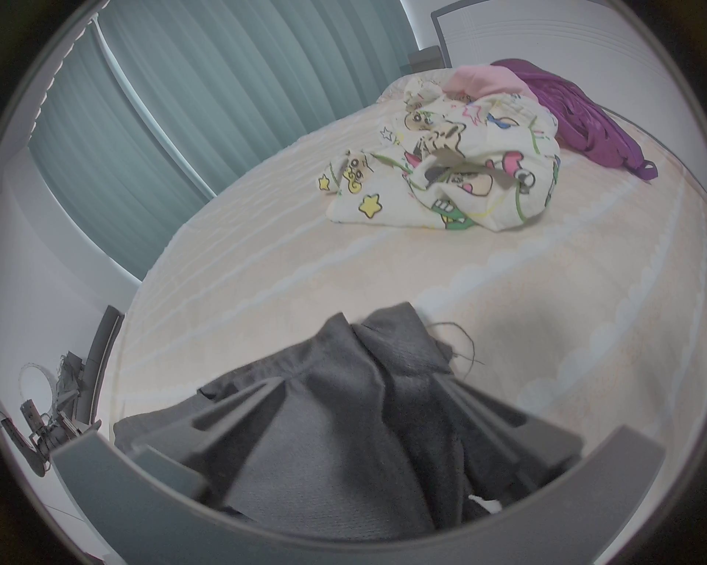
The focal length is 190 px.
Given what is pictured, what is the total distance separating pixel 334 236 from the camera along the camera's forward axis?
19.2 cm

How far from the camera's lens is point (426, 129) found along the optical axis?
17.9cm

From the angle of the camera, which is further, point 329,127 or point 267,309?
point 329,127

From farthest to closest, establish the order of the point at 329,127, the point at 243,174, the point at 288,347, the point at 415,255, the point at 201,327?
the point at 243,174
the point at 329,127
the point at 201,327
the point at 415,255
the point at 288,347

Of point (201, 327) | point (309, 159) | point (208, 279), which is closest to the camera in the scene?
point (201, 327)

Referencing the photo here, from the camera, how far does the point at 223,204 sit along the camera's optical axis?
24.55 inches

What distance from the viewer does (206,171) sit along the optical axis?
1.076m

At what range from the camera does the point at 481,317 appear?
9.8 centimetres

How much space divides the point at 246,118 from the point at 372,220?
1.455 m

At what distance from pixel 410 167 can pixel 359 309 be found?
0.155m

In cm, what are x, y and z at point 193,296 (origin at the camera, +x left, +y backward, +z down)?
(27.2, -26.8, 2.4)

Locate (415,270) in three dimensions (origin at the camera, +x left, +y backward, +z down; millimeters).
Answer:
(-45, -133, -9)

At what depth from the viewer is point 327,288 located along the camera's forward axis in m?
0.155

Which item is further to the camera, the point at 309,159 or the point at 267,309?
the point at 309,159

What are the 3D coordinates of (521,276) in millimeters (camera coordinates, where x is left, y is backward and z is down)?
(-109, -98, -4)

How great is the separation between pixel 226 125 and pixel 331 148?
3.828ft

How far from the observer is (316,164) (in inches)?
15.15

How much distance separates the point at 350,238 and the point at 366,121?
1.886ft

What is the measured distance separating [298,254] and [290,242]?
0.031 meters

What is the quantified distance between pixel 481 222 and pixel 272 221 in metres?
0.279

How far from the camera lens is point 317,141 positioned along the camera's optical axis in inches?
22.95

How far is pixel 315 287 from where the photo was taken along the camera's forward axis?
16.1 centimetres
